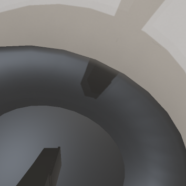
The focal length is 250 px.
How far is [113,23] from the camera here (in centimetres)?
12.2

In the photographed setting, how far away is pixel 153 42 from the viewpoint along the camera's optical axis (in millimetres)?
124

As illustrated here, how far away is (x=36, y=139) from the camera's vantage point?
14.7cm

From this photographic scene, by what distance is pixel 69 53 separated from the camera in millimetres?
111

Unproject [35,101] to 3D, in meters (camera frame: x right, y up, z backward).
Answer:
(-0.030, -0.005, -0.136)

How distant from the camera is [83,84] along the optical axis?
121mm

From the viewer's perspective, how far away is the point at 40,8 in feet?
0.402

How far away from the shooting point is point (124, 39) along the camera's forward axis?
4.90 inches

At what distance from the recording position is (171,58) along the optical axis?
0.414ft

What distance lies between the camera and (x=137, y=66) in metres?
0.129
